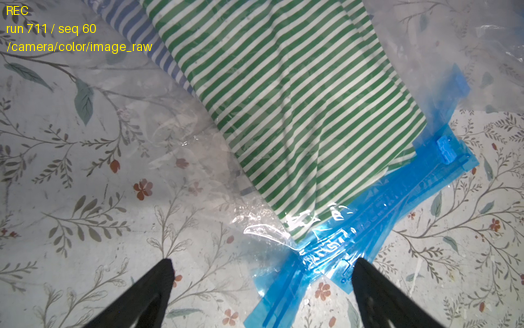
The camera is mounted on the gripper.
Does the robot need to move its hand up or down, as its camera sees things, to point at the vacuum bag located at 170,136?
up
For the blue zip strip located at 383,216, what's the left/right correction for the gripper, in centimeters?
right 12.2 cm
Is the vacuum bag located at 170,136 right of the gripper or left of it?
left
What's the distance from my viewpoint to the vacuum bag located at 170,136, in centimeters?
17.6 cm
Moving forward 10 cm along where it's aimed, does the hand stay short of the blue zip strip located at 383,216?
no
